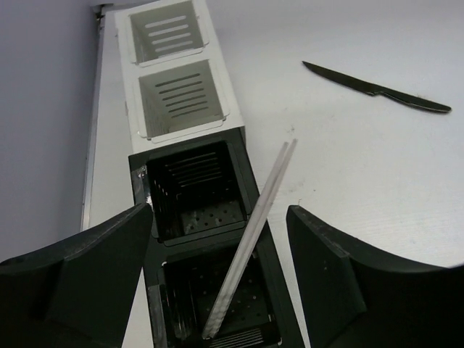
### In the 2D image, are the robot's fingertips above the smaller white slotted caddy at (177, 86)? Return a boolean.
false

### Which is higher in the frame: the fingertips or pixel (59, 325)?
the fingertips

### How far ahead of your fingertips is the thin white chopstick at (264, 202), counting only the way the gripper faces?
2.8 centimetres

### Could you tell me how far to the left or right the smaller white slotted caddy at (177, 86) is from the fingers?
left 5.3 centimetres

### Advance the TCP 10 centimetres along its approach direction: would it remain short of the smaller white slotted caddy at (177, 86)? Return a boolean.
true

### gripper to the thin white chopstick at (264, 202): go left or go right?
right

